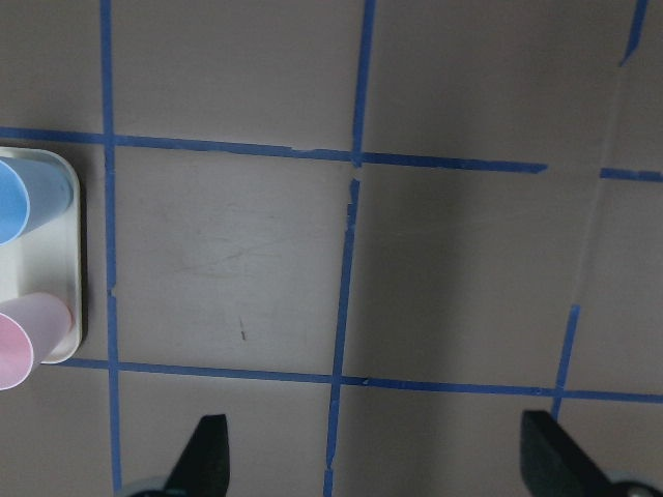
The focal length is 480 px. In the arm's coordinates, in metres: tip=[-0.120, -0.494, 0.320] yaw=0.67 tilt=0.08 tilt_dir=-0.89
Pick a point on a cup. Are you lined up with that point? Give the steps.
Cup: pixel (35, 320)
Where the gripper would land: (348, 245)
Error right in the image ~ -0.290 m
Error up in the image ~ -0.054 m
Image right, in the arm's axes = (cos(yaw), sin(yaw)) = (cos(0.67), sin(0.67)) = (0.784, 0.621)
Image up, in the arm's axes = (-sin(yaw), cos(yaw)) = (-0.621, 0.784)
Move = error right * image right + error up * image up = -0.290 * (0.784, 0.621) + (-0.054) * (-0.621, 0.784) = (-0.194, -0.222) m
Goal = tip + move = (-0.120, -0.494) + (-0.194, -0.222) = (-0.314, -0.716) m
Distance to move = sqrt((-0.194)**2 + (-0.222)**2) = 0.295 m
Lined up (within 0.02 m)? 0.295 >= 0.02, so no
